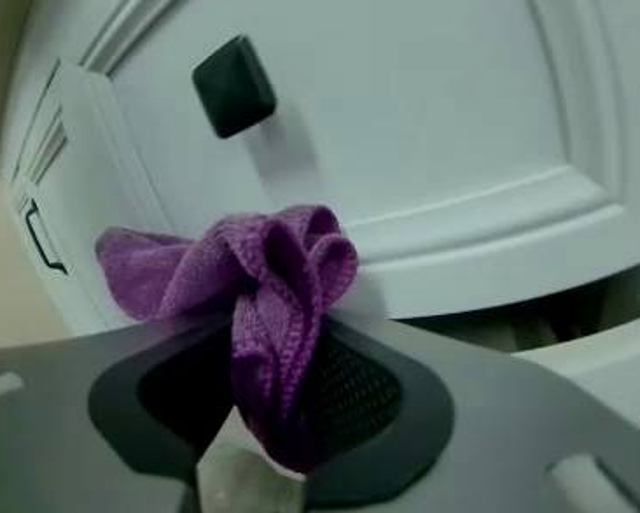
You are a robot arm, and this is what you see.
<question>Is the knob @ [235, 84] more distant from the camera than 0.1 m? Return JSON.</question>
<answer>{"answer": false}</answer>
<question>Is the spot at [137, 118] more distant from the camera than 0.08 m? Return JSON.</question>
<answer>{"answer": true}</answer>
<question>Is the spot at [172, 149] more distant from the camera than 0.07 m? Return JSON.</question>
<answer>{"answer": true}</answer>
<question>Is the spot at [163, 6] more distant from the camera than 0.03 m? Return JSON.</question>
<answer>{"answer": true}</answer>
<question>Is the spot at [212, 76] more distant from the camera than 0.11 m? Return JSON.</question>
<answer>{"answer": false}</answer>
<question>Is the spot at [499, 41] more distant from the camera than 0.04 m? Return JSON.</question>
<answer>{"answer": true}</answer>
